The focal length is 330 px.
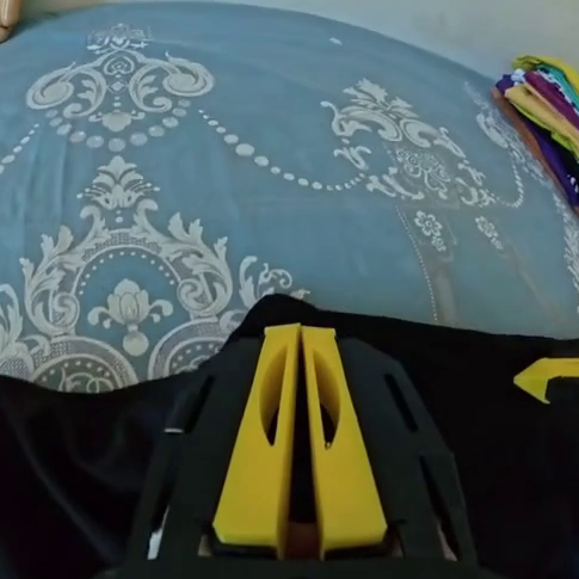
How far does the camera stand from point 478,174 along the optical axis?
0.461 metres

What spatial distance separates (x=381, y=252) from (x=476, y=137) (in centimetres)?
40.6

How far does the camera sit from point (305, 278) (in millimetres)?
281

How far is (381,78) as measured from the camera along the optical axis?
0.514 meters

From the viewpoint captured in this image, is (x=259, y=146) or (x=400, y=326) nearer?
(x=400, y=326)

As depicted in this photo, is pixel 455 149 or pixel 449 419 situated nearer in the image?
pixel 449 419

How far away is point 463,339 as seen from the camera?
271mm

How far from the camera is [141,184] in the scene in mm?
283

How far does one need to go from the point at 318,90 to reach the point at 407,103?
0.168 m

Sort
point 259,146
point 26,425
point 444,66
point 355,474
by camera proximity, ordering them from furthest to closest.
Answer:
1. point 444,66
2. point 259,146
3. point 26,425
4. point 355,474

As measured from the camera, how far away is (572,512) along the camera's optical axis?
212 millimetres

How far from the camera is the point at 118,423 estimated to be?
168 millimetres

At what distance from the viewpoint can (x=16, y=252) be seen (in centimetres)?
22.3

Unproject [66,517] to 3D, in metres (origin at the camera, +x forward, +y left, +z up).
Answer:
(0.121, 0.115, -0.109)

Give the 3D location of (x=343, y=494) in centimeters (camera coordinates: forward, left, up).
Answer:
(6.2, -1.1, -4.3)

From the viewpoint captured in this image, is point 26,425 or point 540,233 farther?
point 540,233

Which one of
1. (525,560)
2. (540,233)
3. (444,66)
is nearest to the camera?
(525,560)

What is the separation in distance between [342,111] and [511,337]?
345 millimetres

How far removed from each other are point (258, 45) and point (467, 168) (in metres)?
0.368

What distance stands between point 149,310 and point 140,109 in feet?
0.806

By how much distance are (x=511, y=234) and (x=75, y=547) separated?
55.7cm

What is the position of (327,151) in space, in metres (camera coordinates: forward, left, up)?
(0.370, -0.042, 0.159)

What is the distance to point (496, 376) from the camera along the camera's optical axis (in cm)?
26.2
